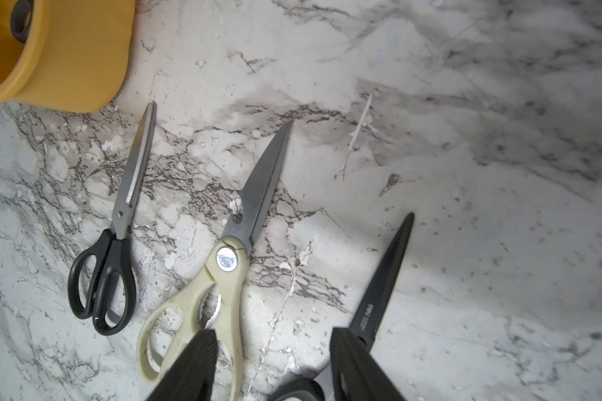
With the gripper as reference, the kitchen shears at x=228, y=261 sits to the left.
The range from the camera to the kitchen shears at x=228, y=261 is 15.1 centimetres.
